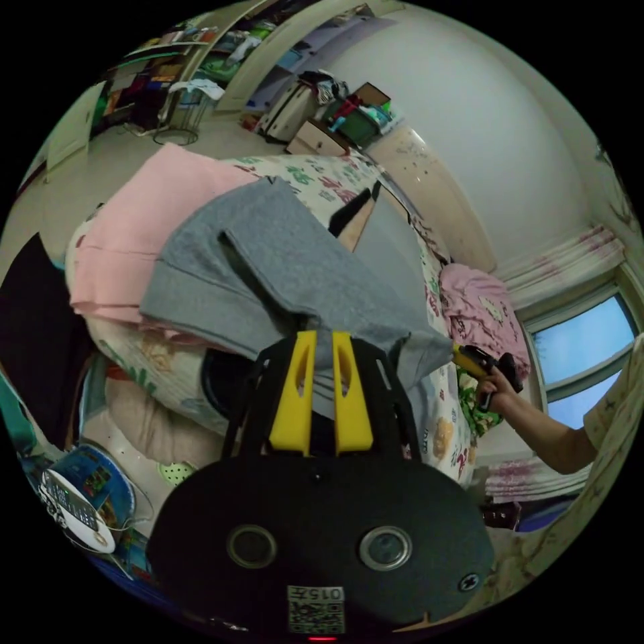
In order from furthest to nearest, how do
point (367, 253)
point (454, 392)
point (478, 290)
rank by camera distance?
point (478, 290) → point (454, 392) → point (367, 253)

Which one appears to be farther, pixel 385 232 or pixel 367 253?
pixel 385 232

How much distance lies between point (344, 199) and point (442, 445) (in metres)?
1.218

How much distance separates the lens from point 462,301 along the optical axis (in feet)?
3.810

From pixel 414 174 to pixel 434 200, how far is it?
41.3 centimetres

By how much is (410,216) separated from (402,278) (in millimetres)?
1399

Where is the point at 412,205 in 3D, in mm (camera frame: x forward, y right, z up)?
(1960, 1141, 1582)

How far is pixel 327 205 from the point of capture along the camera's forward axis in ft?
2.137

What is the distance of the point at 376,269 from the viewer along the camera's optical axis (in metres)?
0.653

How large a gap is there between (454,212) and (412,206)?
583 mm

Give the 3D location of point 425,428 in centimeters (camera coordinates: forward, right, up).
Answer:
(55.7, 35.9, -35.3)

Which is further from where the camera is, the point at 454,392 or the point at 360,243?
the point at 454,392

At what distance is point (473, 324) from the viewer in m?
1.085

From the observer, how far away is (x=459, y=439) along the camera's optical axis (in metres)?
0.842

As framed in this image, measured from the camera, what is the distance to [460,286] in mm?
1277

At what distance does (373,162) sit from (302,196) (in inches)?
76.54

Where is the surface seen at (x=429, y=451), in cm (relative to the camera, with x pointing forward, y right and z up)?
(57.3, 40.9, -47.5)

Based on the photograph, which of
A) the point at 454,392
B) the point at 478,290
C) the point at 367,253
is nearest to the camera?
the point at 367,253

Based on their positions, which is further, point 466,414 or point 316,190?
point 466,414

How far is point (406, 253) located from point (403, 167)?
171.6 cm

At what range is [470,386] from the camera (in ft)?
3.030

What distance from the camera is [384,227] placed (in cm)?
96.4

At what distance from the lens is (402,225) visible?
4.252ft
